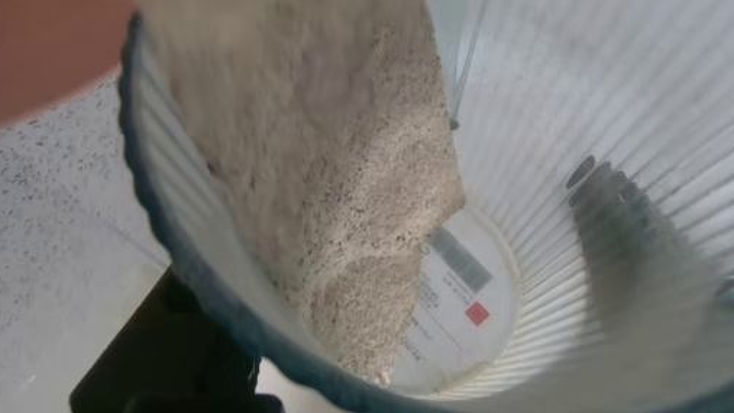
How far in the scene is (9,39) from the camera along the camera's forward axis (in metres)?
0.10

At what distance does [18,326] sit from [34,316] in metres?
0.01

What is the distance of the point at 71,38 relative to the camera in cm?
10.7

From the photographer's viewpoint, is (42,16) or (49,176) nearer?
(42,16)

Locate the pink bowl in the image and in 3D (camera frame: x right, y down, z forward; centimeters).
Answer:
(5,15), at (-7.5, -4.0, 10.0)

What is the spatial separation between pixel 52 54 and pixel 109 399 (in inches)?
3.03

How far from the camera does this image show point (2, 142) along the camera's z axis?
21.5 centimetres

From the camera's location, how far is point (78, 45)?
10.8cm

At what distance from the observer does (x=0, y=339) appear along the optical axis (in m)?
0.35

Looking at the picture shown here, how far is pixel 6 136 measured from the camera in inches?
8.44

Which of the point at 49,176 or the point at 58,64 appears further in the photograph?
the point at 49,176

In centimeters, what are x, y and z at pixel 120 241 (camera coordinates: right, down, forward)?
(-21.9, 3.1, 43.0)

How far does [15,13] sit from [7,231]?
8.42 inches

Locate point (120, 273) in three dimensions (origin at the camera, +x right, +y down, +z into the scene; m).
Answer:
(-0.250, 0.068, 0.493)

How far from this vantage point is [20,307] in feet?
1.14

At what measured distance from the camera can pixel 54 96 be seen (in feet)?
0.34

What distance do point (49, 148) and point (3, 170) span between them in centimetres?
2.4

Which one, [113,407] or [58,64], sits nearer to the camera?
[113,407]

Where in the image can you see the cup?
(685, 145)
